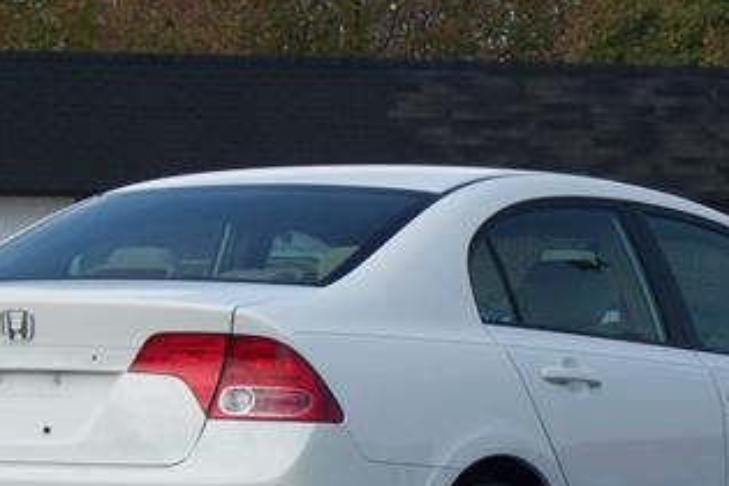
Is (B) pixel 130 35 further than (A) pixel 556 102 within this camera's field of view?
Yes

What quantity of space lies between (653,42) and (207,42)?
12.3 meters

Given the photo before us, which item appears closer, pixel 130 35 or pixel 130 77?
pixel 130 77

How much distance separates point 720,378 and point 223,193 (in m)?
1.68

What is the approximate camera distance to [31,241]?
368 inches

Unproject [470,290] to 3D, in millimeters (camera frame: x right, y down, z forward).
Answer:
(311, 139, 9059)

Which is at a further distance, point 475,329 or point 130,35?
point 130,35

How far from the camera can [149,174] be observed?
143 ft

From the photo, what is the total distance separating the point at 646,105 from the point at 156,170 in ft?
23.3

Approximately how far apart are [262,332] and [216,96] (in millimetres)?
35881

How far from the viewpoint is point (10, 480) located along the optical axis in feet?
27.8

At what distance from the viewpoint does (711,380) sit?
31.8 ft

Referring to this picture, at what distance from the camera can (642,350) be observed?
9.55 metres

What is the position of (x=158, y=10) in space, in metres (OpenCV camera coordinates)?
(-4.83, -5.45, 72.85)

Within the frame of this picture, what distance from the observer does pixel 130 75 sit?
4434cm

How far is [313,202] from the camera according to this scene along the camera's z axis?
30.4 ft

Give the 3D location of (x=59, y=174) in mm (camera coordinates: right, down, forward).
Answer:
(-4222, -943, 42908)

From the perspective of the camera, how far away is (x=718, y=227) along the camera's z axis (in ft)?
33.6

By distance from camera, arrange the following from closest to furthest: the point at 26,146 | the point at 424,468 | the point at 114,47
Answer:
1. the point at 424,468
2. the point at 26,146
3. the point at 114,47

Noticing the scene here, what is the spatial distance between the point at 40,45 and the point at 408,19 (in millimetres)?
8014

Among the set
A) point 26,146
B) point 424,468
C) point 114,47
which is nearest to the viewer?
point 424,468

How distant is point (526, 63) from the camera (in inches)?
1777

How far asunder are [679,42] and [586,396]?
51790 millimetres
